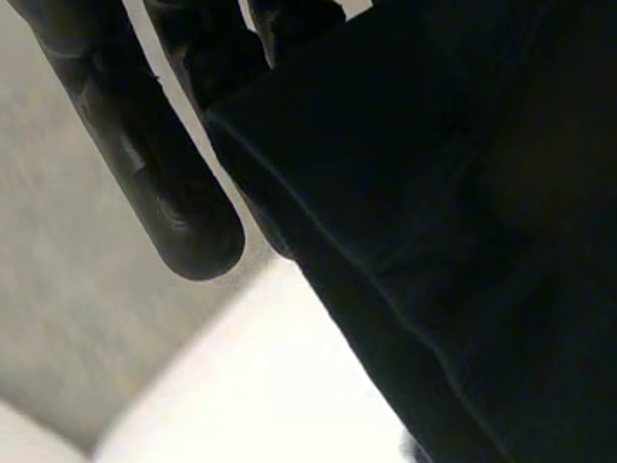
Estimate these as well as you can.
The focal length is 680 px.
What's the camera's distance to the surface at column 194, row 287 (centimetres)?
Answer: About 73.1 centimetres.
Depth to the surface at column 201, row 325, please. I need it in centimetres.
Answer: Its depth is about 74.3 centimetres.
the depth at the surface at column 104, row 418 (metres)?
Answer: 0.746 metres or so.
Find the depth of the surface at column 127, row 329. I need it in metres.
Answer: The surface at column 127, row 329 sits about 0.730 metres away.
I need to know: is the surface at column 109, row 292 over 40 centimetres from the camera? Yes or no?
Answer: yes
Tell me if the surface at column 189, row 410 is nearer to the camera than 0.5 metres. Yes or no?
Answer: no
